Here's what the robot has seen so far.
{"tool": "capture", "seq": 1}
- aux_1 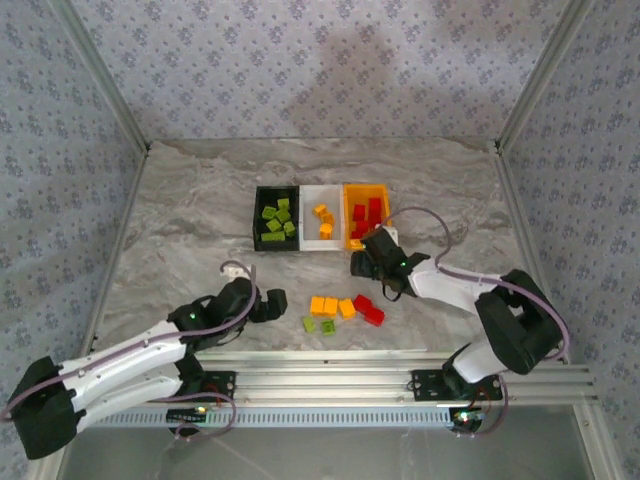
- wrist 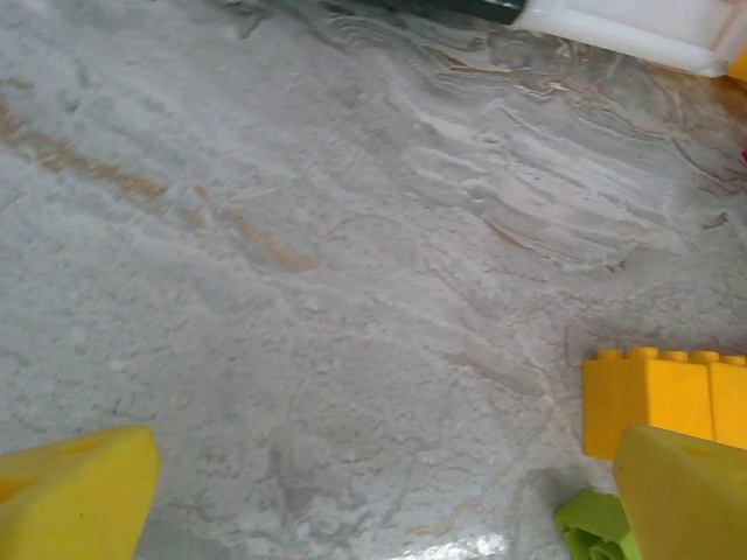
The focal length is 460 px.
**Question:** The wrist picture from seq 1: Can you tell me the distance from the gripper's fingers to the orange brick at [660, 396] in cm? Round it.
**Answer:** 12

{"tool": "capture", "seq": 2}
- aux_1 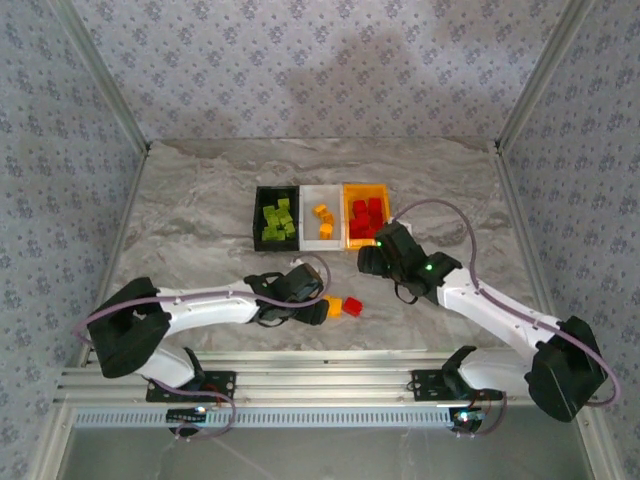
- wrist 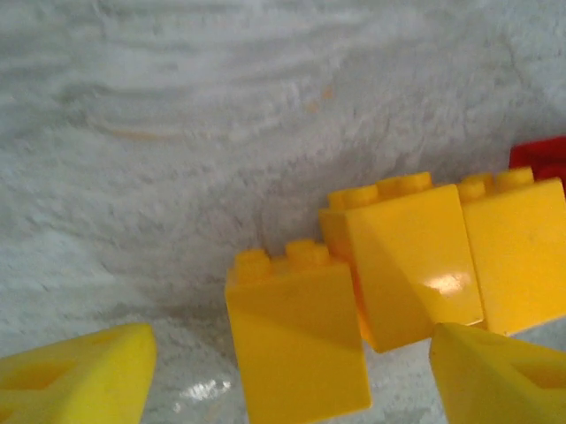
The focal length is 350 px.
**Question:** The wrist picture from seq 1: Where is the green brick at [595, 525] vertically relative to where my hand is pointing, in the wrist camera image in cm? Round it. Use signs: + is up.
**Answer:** -7

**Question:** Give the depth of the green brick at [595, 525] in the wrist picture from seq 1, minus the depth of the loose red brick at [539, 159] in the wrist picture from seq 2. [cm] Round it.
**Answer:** 4

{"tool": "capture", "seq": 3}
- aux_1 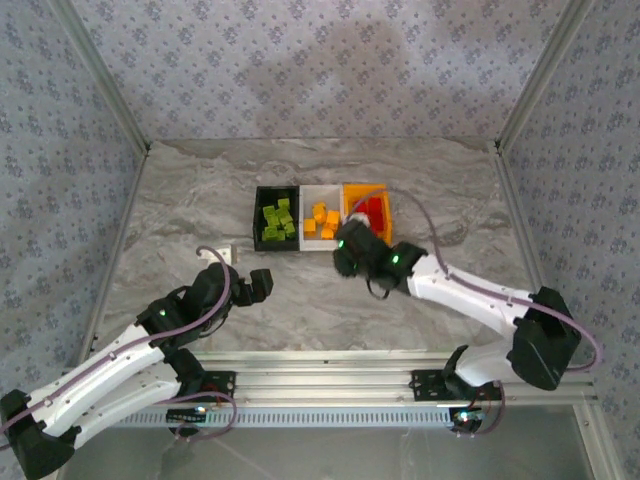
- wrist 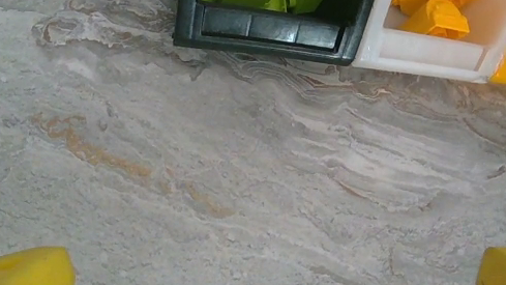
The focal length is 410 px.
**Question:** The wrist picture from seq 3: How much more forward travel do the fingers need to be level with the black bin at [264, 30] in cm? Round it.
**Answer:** 18

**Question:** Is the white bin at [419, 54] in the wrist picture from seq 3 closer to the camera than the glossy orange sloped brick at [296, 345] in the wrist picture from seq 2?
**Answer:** Nope.

